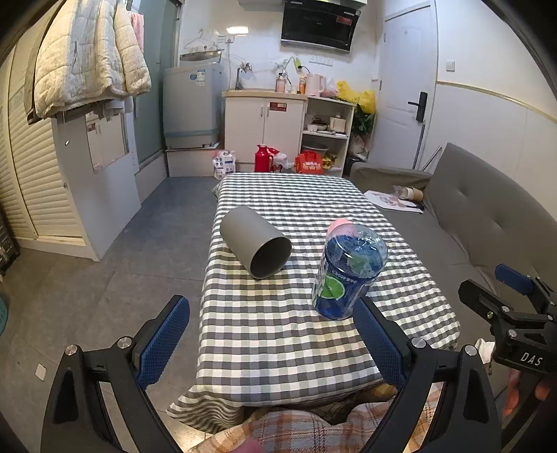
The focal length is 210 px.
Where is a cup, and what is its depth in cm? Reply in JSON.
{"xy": [256, 242], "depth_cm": 27.3}
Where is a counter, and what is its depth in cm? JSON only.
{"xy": [279, 335], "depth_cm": 23.8}
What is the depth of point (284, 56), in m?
1.619
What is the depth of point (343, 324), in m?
0.252
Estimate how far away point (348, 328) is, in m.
0.248
